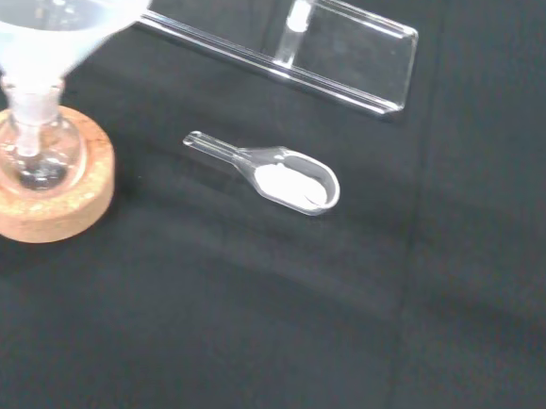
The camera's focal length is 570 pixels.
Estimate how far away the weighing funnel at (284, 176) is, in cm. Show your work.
Real span: about 11.0 cm
Opposite edges: (188, 135), (339, 199)
Span in pixels = sqrt((339 - 188)^2 + (199 - 135)^2) = 164 px
Depth = focal length * real span / span in pixels = 570 * 11.0 / 164 = 38.2 cm
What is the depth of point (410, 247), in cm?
38.5
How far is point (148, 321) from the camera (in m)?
0.32
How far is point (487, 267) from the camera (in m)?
0.39
